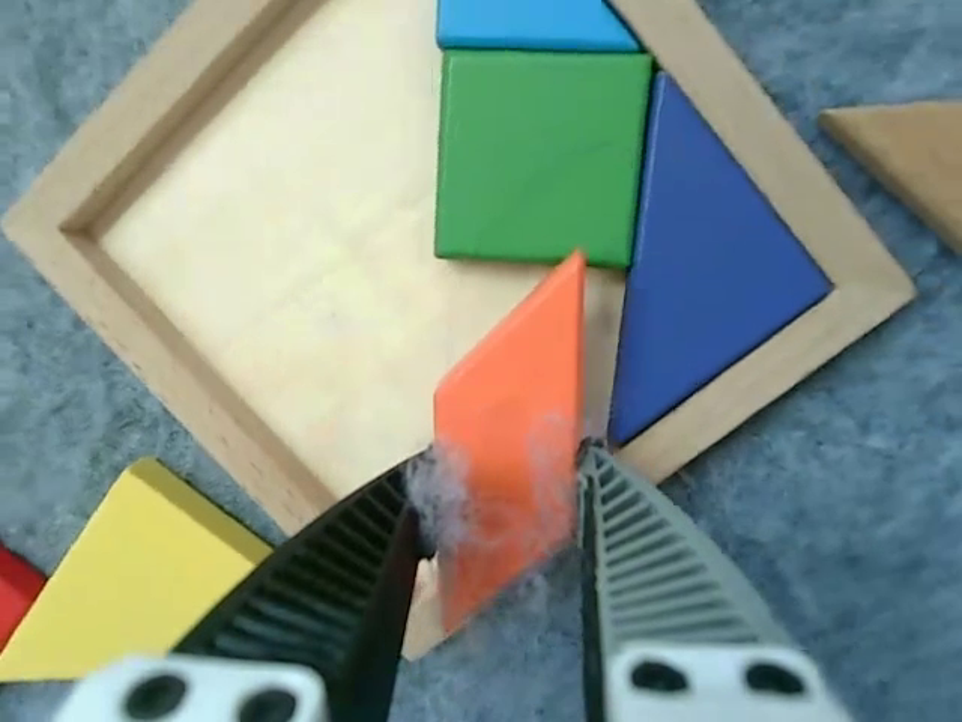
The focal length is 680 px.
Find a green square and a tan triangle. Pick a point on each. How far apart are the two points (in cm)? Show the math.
Green square: pixel (541, 158), depth ≈ 11.3 cm
Tan triangle: pixel (910, 158), depth ≈ 10.6 cm
Gap in the image plane ≈ 5.7 cm
Depth gap = 11.3 − 10.6 = 0.7 cm
Total distance = √(gap in the image plane² + depth gap²) = √(5.7² + 0.7²) = 5.7 cm
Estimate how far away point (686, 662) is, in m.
0.07
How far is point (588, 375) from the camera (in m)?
0.12
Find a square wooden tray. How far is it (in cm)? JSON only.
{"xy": [272, 288], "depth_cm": 13.0}
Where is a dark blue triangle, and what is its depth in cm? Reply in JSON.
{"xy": [707, 288], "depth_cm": 11.4}
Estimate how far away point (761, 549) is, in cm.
13.3
